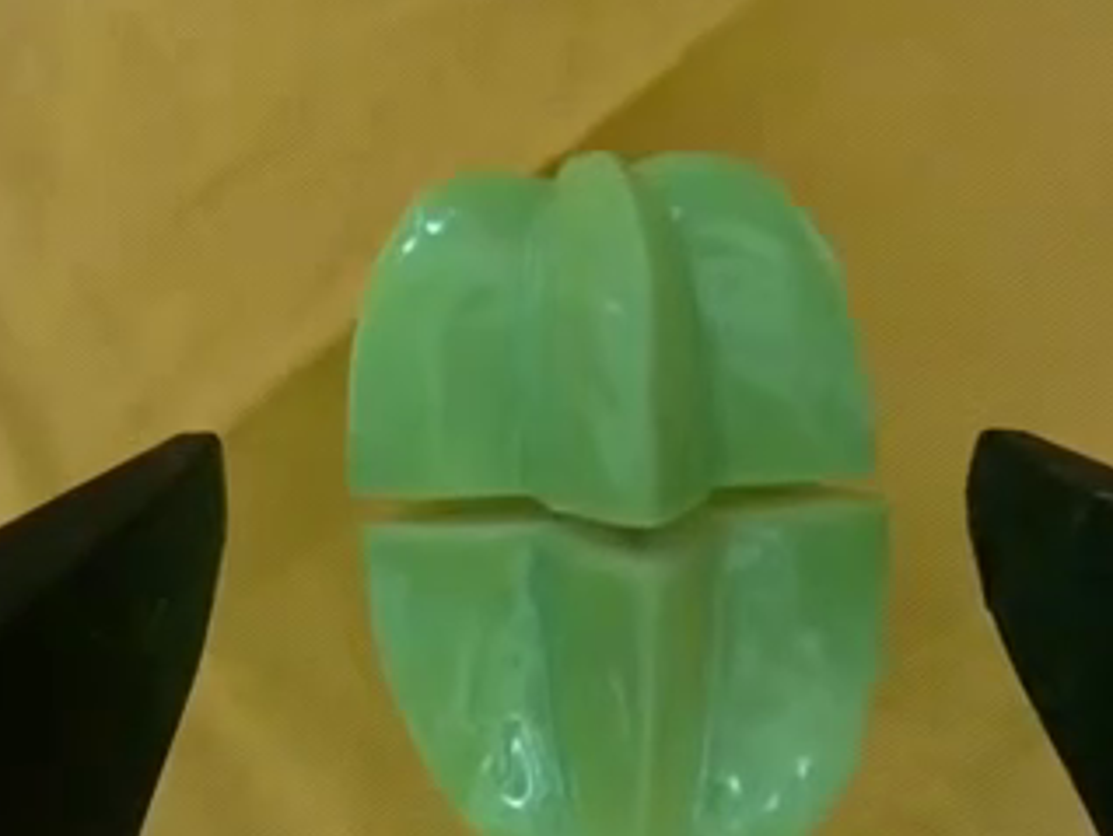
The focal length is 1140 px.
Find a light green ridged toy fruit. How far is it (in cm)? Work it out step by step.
Position in the image: (607, 344)
Edge pixels: (370, 568), (873, 497)
Apparent size = √((873 − 370)² + (568 − 497)²) = 508 px
Physical size ≈ 4.7 cm
Distance = focal length × physical size / apparent size = 1140 × 4.7 / 508 = 10.5 cm
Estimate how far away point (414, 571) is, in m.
0.104
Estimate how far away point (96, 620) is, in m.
0.076
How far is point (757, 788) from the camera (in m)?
0.103
